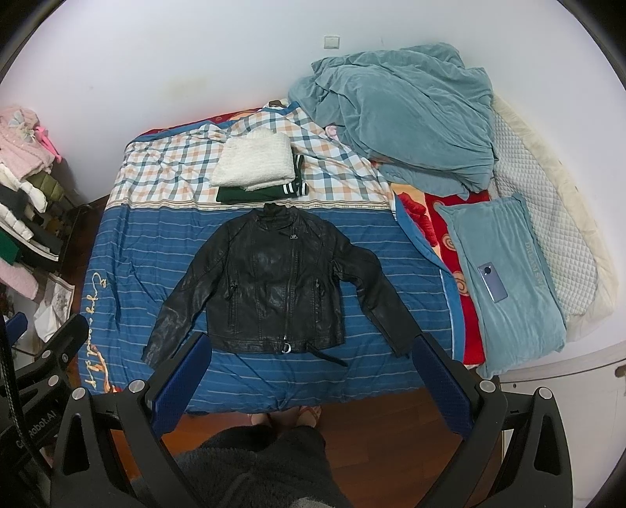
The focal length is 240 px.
Q: Give a pixel on a teal pillow, and its distance along the optical axis in centimeters.
A: <505, 274>, 65.2 centimeters
